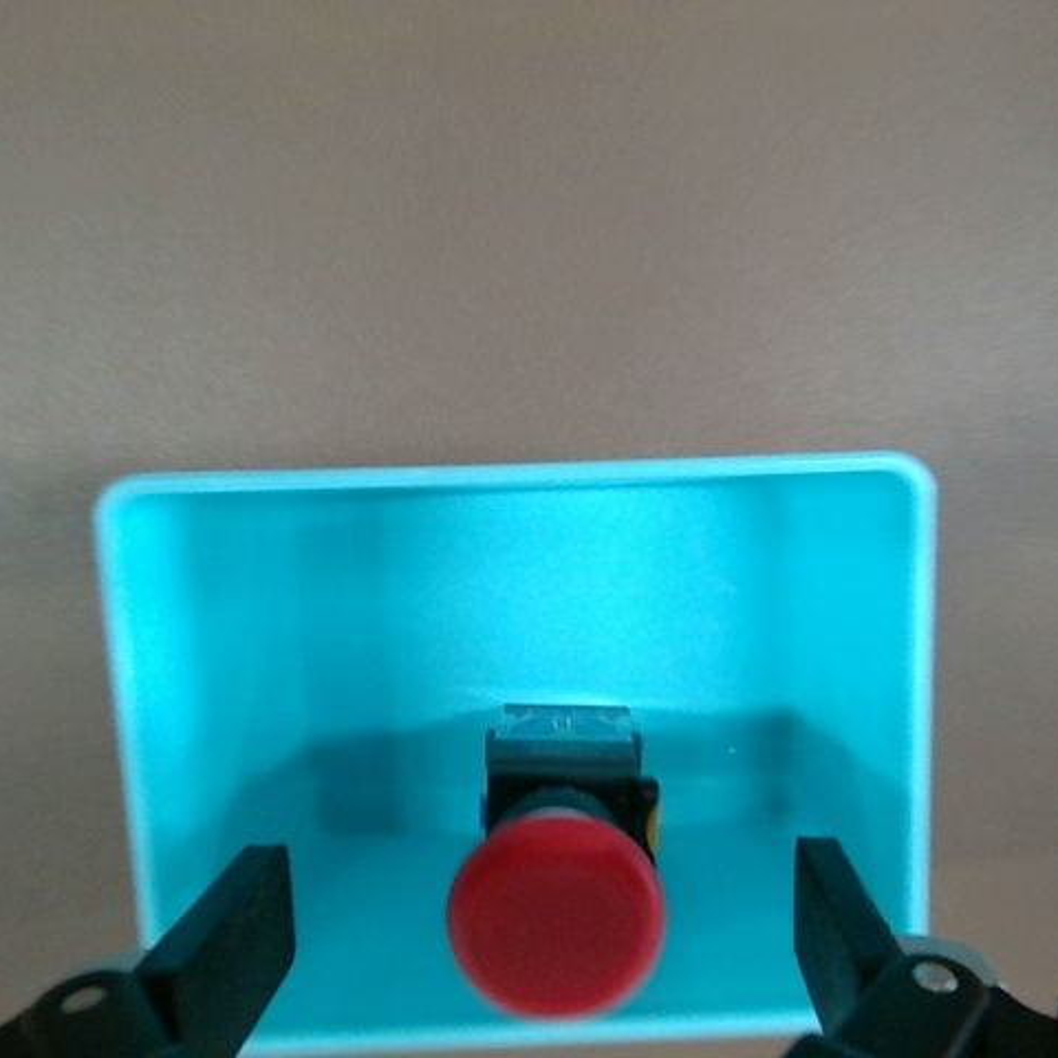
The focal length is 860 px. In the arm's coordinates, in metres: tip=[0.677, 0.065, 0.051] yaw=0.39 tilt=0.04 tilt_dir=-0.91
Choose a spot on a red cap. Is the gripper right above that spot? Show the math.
Red cap: pixel (558, 898)
Going straight down, the gripper lands at: (548, 861)
Offset right in the picture ≈ 0.003 m
Offset up in the picture ≈ 0.003 m
Picture right, in the arm's axes = (cos(yaw), sin(yaw)) = (cos(0.39), sin(0.39)) = (0.925, 0.380)
Picture up, in the arm's axes = (-sin(yaw), cos(yaw)) = (-0.380, 0.925)
Move = offset right × picture right + offset up × picture up = 0.003 × (0.925, 0.380) + 0.003 × (-0.380, 0.925) = (0.002, 0.004) m
Target = tip + move = (0.677, 0.065) + (0.002, 0.004) = (0.679, 0.069) m
Distance to move = √(0.002² + 0.004²) = 0.004 m
Lined up (within 0.02 m)? 0.004 < 0.02, so yes
